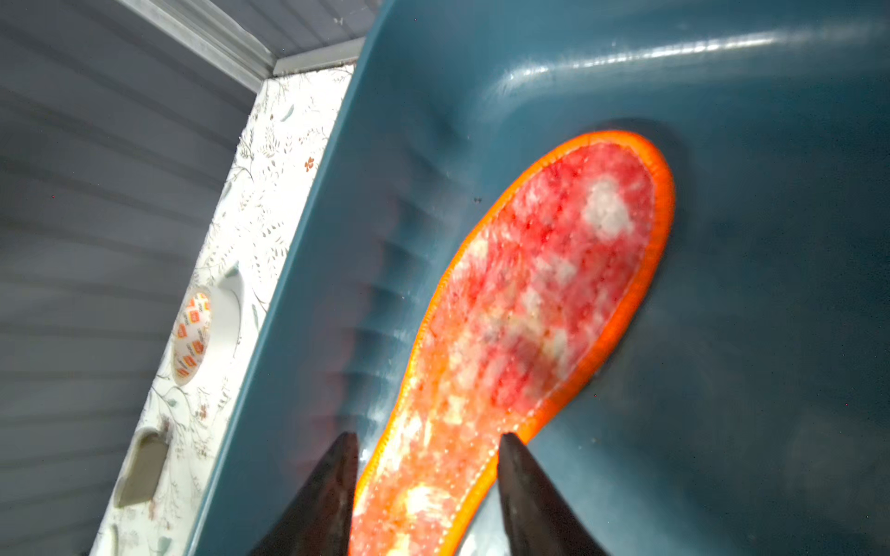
Q: With depth held fixed, what translation aligns the gripper with the insole at pixel (x=542, y=288)? No need to be exact.
A: Right: 41 mm and up: 30 mm
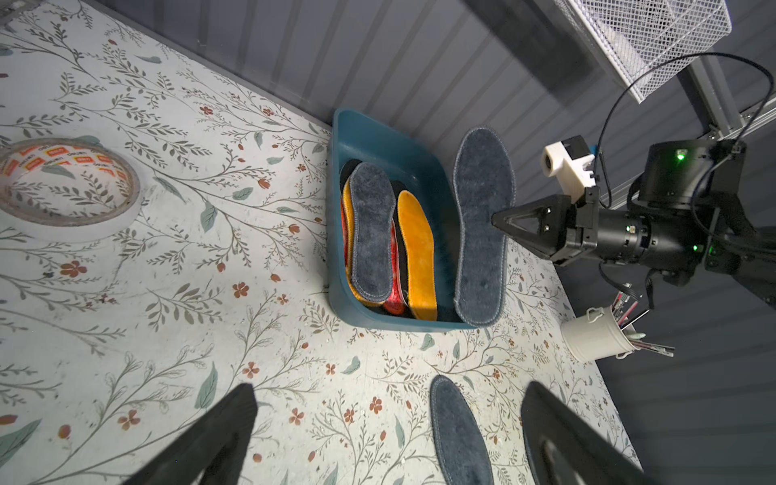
Q: With depth held fixed, what translation aligns the gripper with the tape roll at pixel (x=71, y=187)? No need to be exact.
A: Left: 294 mm and up: 17 mm
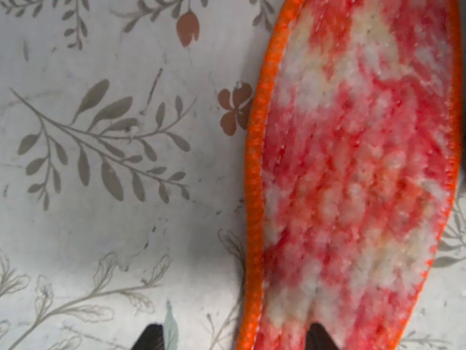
Q: With depth held fixed, what translation aligns the gripper with the insole at pixel (x=352, y=145)? No need to be exact.
A: Right: 41 mm and up: 42 mm
